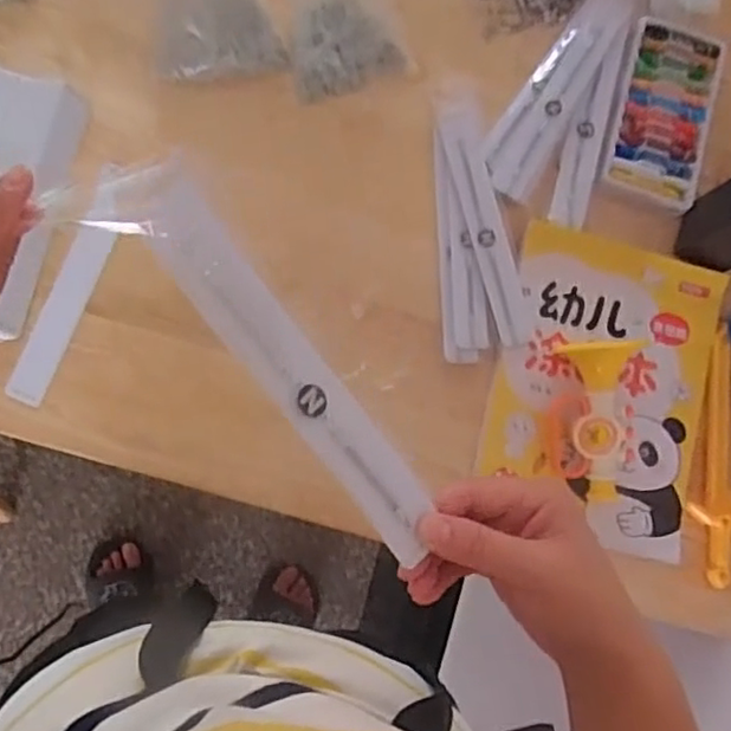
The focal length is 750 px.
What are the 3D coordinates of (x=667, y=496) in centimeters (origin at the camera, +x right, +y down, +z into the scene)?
(25.1, 11.5, 66.1)

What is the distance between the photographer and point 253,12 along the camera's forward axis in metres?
0.642

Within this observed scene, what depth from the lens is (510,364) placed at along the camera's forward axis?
0.651 metres

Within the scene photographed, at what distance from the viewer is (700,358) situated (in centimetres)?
68.4

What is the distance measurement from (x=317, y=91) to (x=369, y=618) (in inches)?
35.23

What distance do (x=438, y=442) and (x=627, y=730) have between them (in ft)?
1.014

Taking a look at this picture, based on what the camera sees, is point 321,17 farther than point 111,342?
Yes

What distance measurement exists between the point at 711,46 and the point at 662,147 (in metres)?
0.108

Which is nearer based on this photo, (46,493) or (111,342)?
(111,342)

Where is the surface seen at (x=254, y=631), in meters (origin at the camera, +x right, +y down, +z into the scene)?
(-0.072, 0.173, 0.465)

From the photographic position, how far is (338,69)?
2.167 ft

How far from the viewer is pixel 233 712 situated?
0.342 meters

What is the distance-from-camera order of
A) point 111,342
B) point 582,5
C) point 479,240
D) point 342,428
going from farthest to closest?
1. point 582,5
2. point 479,240
3. point 111,342
4. point 342,428

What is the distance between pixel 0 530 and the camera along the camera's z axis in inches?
45.45

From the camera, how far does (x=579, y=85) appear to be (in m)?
0.712

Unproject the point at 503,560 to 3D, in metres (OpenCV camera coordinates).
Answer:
(0.061, 0.090, 0.341)

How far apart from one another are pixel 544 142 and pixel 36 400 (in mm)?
482

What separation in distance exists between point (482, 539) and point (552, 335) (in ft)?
1.148

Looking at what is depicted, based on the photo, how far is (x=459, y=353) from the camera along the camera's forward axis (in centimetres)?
64.7

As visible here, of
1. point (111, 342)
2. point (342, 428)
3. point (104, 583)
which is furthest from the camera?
point (104, 583)

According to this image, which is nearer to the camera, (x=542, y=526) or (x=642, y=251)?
(x=542, y=526)

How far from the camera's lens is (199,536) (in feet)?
4.050

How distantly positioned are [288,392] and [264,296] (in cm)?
4.2
